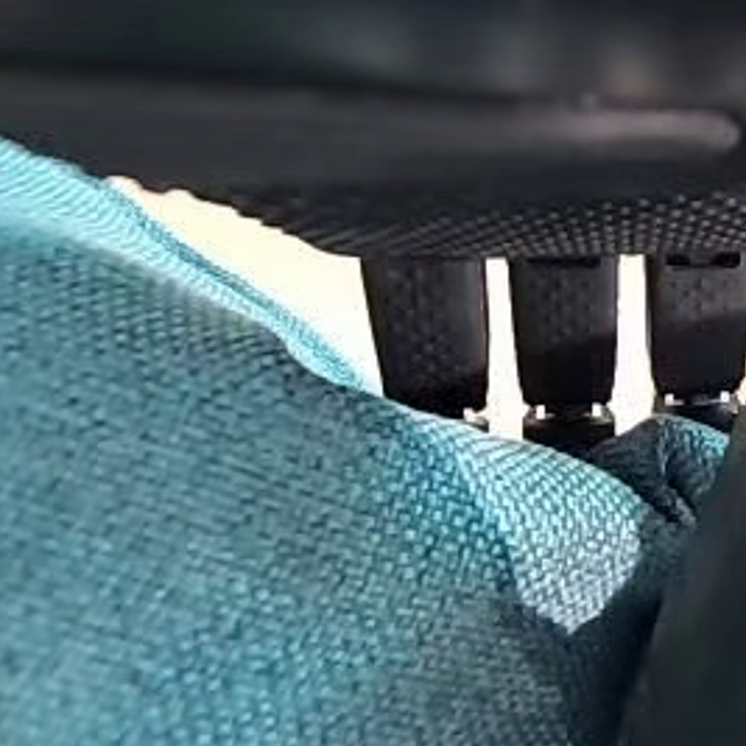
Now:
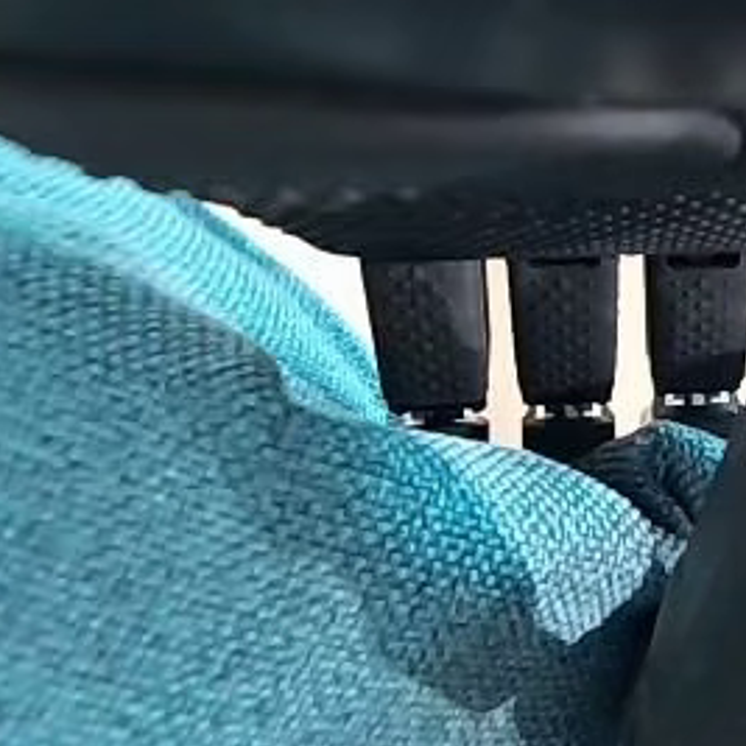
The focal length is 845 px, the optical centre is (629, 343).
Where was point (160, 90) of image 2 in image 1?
on the gripper
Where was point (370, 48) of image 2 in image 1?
on the gripper
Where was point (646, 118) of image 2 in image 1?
on the gripper
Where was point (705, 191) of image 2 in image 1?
on the gripper
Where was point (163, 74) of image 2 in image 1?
on the gripper
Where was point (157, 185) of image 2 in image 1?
on the gripper
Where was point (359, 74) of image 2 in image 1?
on the gripper
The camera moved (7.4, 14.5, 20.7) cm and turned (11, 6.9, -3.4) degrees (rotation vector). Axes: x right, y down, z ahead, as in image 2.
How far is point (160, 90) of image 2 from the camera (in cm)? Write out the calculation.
In image 1: it moves with the camera, so can't triangulate
Depth ~ 6.5 cm
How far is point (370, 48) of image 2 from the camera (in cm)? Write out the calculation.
In image 1: it moves with the camera, so can't triangulate
Depth ~ 6.1 cm
